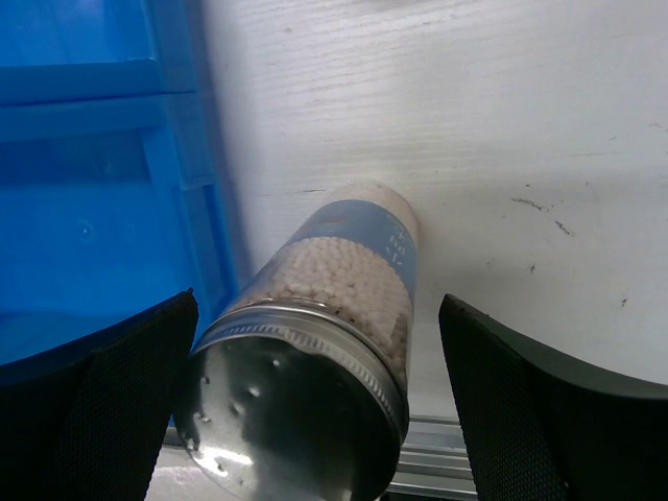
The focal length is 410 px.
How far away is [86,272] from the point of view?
28.3cm

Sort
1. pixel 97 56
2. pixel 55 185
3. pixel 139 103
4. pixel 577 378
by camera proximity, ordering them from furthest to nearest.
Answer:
pixel 55 185 → pixel 97 56 → pixel 139 103 → pixel 577 378

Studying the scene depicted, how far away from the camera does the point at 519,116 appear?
7.66 inches

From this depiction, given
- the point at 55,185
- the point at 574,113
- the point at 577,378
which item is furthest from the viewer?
the point at 55,185

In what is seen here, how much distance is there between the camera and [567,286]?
22.0 cm

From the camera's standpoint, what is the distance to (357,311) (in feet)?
0.34

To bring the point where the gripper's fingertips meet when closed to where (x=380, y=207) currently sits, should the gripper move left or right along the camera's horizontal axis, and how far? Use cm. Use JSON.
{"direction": "right", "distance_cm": 2.7}

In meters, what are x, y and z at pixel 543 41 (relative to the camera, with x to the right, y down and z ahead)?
(0.094, -0.097, 0.181)

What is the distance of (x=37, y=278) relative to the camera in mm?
294

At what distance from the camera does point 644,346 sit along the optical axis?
0.22 metres

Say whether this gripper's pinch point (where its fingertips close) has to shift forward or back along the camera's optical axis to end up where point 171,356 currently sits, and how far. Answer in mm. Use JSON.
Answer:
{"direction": "back", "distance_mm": 22}

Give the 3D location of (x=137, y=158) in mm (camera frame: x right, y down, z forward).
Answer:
(-117, -58, 241)

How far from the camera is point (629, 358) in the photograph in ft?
0.75

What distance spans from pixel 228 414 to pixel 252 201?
0.16 metres

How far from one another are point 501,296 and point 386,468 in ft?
0.53

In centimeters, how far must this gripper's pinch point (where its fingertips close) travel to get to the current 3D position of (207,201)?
9.2

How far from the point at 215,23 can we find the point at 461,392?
20.6cm

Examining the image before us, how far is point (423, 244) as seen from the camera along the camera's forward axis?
0.23 m

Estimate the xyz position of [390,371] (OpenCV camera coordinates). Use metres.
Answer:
(0.013, 0.027, 0.097)

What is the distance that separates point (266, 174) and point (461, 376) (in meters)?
0.16

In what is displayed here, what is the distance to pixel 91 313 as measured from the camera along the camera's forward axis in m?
0.30

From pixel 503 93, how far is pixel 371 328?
0.15 metres

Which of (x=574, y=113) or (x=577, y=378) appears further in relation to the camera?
(x=574, y=113)

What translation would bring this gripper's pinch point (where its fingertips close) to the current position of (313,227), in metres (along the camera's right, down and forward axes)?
(-0.002, -0.028, 0.008)

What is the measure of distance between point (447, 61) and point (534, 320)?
0.486 ft

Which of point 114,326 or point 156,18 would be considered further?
point 156,18

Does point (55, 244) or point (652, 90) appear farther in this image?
point (55, 244)
